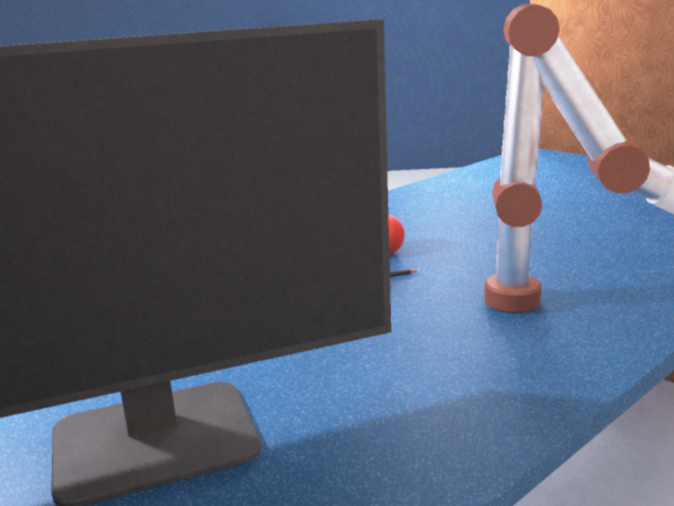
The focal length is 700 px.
By my estimate, the surface at x=330, y=317 is 83.1 cm from the camera.
As the crow flies, the surface at x=346, y=130 to the monitor at x=162, y=234 is 22.6 cm.
Along the camera's viewing axis, the monitor at x=162, y=234 is 72.8 cm out.
The distance between the lens and the surface at x=119, y=180 is 69.6 cm.
The z-distance from the camera to the surface at x=174, y=305 is 75.8 cm.
The estimated depth of the surface at x=194, y=430 from the camera is 80.5 cm.
